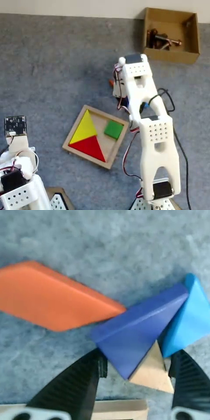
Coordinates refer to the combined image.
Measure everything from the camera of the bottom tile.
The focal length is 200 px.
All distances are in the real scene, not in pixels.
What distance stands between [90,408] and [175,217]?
92 mm

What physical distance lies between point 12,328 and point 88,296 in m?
0.048

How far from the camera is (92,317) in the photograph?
9.5cm

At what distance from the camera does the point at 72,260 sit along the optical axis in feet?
0.295

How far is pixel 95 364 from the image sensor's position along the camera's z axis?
105 mm

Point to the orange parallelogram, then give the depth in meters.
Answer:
[46,299], 0.090 meters

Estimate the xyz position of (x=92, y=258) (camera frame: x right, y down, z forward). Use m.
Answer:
(-0.006, -0.025, 0.089)

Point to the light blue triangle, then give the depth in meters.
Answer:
(192,317), 0.093 meters

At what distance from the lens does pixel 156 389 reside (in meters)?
0.122

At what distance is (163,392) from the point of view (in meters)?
0.136

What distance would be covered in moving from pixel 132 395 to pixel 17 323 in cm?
8.9

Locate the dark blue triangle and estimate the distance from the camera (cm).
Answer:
[138,328], 9.1 cm

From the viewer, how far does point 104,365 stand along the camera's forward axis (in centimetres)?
11.2

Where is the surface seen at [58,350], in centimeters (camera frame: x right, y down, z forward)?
(-2.7, 2.0, 11.7)

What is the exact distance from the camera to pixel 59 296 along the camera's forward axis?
89mm

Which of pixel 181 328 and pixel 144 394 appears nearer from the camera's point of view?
pixel 181 328

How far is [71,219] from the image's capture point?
8.1 centimetres

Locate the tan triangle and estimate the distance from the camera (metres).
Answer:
(153, 372), 0.114 metres

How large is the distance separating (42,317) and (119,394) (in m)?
0.080

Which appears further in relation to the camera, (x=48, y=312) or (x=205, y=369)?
(x=205, y=369)

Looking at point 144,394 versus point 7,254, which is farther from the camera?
point 144,394
